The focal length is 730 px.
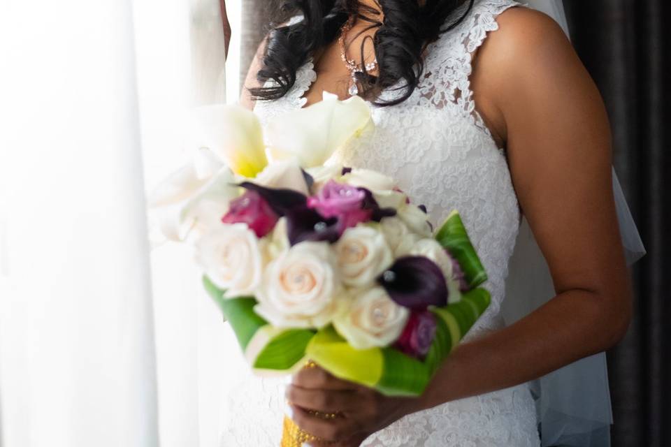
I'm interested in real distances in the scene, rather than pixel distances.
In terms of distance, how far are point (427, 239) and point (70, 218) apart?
377 mm

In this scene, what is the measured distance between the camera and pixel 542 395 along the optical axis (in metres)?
1.64

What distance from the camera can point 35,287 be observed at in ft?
2.49

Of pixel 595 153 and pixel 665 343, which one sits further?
pixel 665 343

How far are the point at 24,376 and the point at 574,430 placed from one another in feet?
4.13

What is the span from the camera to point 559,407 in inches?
63.2

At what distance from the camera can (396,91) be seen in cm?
121

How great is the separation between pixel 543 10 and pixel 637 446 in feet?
4.09

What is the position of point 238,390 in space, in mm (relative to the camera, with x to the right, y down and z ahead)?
(-164, 283, 1232)

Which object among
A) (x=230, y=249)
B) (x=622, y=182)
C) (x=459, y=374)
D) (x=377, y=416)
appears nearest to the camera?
(x=230, y=249)

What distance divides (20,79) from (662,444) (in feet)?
6.19

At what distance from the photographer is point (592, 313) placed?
1.06 metres

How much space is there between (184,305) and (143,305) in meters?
0.17

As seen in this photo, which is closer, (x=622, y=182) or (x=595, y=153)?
(x=595, y=153)

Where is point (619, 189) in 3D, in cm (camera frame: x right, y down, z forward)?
(55, -7, 141)

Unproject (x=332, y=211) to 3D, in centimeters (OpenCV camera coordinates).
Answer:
(0, -1, 66)

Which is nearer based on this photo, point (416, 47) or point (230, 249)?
point (230, 249)

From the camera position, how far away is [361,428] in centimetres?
83

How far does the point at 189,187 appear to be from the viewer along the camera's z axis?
742mm

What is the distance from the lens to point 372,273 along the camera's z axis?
644 millimetres

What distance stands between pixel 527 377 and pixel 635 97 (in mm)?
1177

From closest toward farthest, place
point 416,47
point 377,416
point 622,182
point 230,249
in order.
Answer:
1. point 230,249
2. point 377,416
3. point 416,47
4. point 622,182

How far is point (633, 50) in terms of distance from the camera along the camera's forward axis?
1.93m
